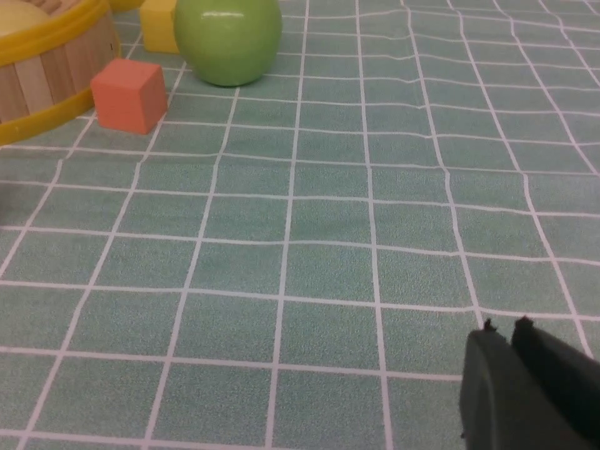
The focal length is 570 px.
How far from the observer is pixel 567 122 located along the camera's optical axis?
0.397 meters

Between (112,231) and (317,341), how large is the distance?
0.440ft

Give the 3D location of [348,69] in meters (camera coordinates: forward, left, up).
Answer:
(0.450, -0.038, 0.122)

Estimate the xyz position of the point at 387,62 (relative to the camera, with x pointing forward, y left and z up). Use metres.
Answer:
(0.460, -0.070, 0.130)

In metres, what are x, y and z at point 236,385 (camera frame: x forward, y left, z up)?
(0.240, 0.027, -0.068)

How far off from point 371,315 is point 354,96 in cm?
20.6

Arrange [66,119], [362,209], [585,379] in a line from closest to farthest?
1. [585,379]
2. [362,209]
3. [66,119]

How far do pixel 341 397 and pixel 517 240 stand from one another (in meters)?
0.136

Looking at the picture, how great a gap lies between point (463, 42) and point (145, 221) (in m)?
0.322

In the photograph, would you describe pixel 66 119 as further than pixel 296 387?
Yes

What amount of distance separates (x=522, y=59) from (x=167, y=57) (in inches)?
11.31

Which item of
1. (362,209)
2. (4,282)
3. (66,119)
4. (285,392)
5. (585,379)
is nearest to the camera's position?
(585,379)

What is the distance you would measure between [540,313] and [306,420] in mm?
122

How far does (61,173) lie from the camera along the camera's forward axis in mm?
348

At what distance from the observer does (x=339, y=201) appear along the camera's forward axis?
329 mm

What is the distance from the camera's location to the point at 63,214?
322 mm

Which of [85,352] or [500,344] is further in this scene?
[85,352]

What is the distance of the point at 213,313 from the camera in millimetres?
268

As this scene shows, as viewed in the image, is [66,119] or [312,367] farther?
[66,119]

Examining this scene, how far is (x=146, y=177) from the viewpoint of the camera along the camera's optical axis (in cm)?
34.7

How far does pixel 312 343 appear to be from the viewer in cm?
25.5

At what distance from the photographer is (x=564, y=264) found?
292 mm

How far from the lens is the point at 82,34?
1.241ft
